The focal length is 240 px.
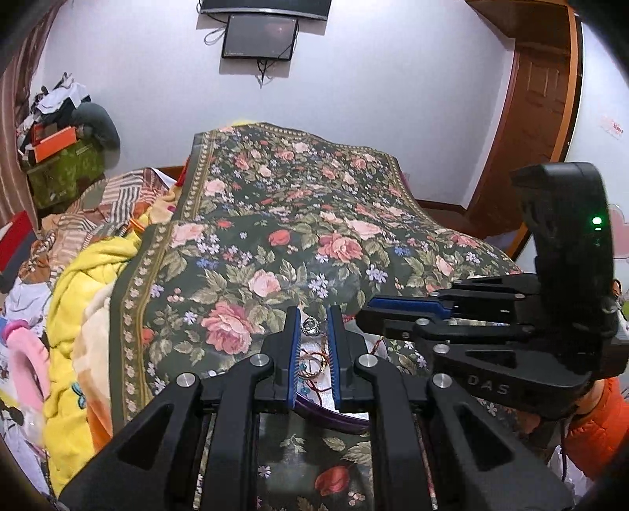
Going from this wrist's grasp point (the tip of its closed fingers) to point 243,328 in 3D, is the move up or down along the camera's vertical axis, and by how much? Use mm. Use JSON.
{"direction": "down", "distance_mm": 35}

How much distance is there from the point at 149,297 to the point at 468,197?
258.9 cm

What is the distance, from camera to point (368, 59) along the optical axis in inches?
44.94

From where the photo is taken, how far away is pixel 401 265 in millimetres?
316

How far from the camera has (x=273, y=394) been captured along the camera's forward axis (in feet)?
0.22

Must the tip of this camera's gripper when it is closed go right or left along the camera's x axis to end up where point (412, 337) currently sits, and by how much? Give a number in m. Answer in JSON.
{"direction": "right", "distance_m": 0.054}

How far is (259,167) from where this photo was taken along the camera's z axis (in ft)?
2.08

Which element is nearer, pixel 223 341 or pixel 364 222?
pixel 223 341

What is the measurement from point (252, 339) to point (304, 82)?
1.49 metres

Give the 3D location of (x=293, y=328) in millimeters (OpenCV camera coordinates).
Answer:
(-10, 32, 100)

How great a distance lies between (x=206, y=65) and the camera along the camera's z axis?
3.183 feet

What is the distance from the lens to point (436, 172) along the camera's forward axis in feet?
6.05

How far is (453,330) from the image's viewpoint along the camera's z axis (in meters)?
0.10

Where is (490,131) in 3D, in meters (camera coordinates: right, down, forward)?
(1.639, -1.148, 1.603)

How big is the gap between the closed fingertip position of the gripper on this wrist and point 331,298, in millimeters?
126

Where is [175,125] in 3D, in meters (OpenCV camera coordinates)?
(-0.858, -0.788, 1.147)

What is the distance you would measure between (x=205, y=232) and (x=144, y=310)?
13.6cm

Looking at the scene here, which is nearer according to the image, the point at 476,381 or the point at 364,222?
the point at 476,381

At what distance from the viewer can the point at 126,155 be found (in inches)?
44.72

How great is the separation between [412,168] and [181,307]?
6.432 ft

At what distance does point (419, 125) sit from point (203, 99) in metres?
1.51

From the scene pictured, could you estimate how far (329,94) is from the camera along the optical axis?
1.28 m

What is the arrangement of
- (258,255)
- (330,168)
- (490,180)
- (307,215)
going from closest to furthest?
(258,255), (307,215), (330,168), (490,180)

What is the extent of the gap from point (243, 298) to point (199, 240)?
10.9cm

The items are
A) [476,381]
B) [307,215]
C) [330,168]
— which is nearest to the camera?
[476,381]

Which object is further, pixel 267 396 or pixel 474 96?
pixel 474 96

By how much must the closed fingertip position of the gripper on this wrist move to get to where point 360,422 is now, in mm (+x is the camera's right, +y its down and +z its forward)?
(33, 88, 11)
